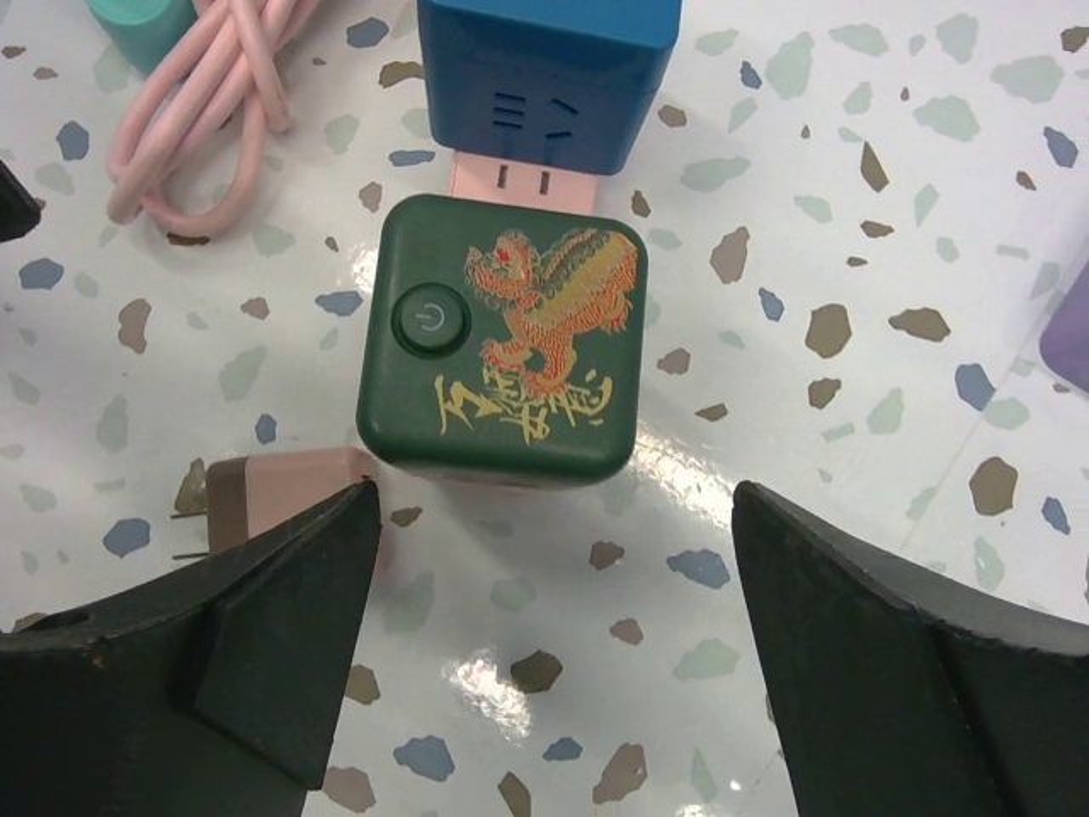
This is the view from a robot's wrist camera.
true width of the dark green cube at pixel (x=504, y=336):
5.4 cm
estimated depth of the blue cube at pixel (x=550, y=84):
16.4 cm
